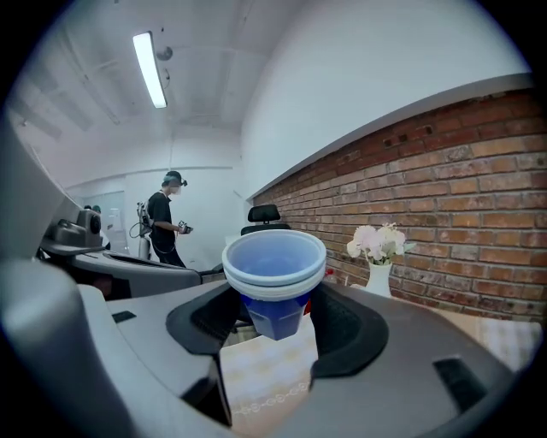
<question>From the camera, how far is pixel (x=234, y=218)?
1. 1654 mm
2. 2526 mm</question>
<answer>2. 2526 mm</answer>
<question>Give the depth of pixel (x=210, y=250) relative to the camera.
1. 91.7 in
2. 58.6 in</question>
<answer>1. 91.7 in</answer>
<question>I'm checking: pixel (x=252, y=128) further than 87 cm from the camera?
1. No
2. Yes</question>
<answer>2. Yes</answer>
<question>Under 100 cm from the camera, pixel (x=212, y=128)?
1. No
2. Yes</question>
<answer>1. No</answer>
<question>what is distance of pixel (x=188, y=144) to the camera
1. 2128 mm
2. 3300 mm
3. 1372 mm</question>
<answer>1. 2128 mm</answer>
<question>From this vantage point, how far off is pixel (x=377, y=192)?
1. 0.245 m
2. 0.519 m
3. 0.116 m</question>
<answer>2. 0.519 m</answer>
